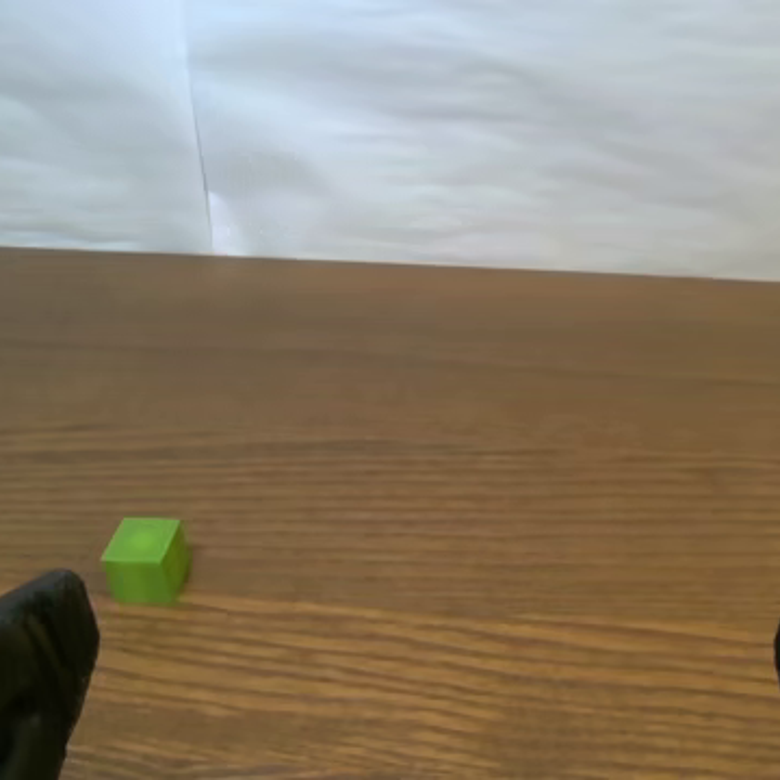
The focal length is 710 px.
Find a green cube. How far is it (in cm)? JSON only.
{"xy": [148, 557], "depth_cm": 29.7}
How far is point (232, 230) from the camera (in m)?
0.641
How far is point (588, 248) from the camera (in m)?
0.630
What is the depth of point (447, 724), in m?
0.266
